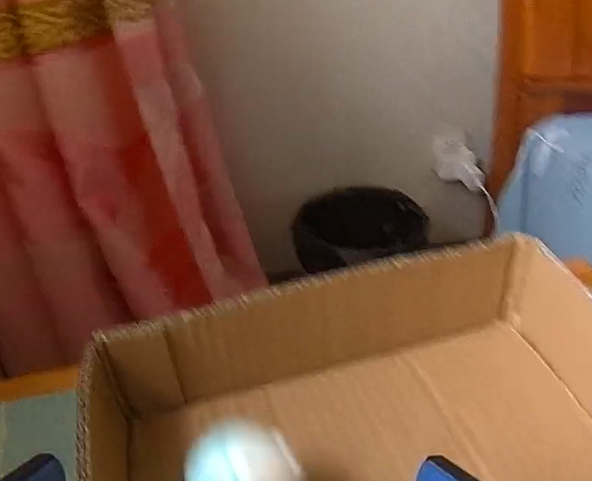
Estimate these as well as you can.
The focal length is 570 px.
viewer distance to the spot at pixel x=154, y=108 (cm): 61.9
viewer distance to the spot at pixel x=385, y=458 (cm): 26.1
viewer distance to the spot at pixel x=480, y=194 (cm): 124.8
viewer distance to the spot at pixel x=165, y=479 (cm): 25.3
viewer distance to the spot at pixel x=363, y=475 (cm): 25.3
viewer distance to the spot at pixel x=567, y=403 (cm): 27.8
